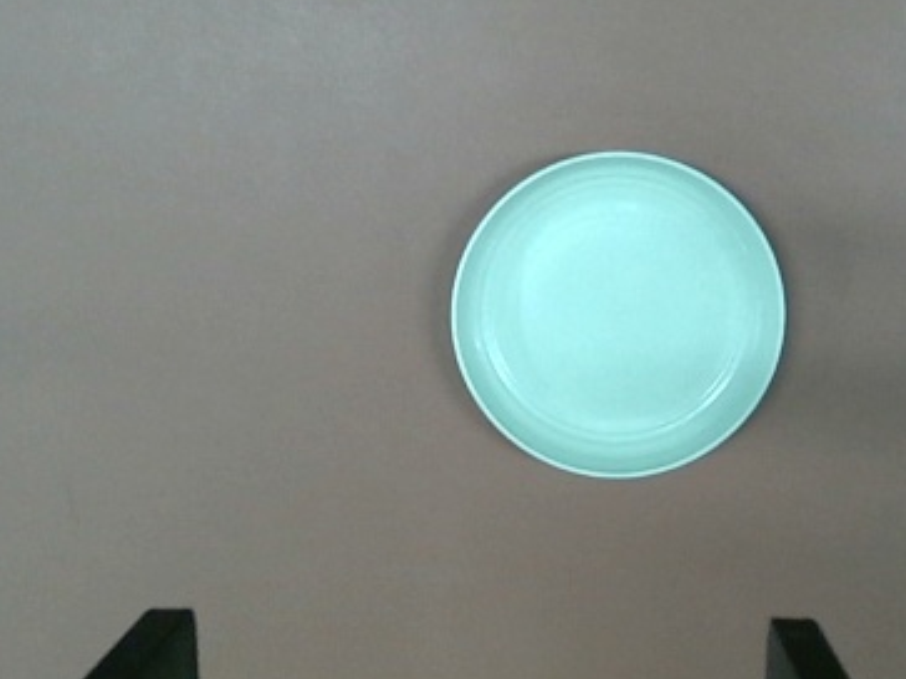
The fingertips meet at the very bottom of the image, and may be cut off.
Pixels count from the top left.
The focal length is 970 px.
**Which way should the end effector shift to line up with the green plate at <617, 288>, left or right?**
Right

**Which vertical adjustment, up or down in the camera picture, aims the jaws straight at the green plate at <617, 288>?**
Up

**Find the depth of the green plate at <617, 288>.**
59.9 centimetres

